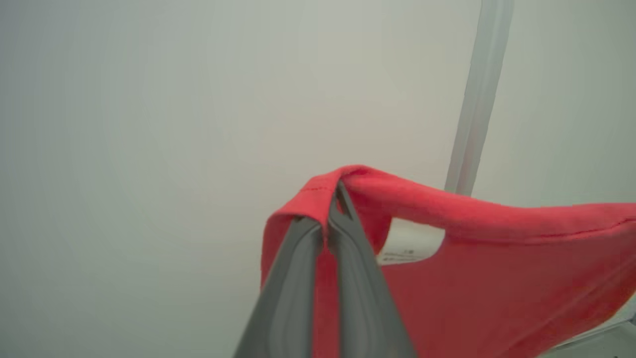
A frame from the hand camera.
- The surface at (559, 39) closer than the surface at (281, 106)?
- No.
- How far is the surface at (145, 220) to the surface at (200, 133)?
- 152mm.
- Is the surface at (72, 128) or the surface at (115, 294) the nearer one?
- The surface at (72, 128).
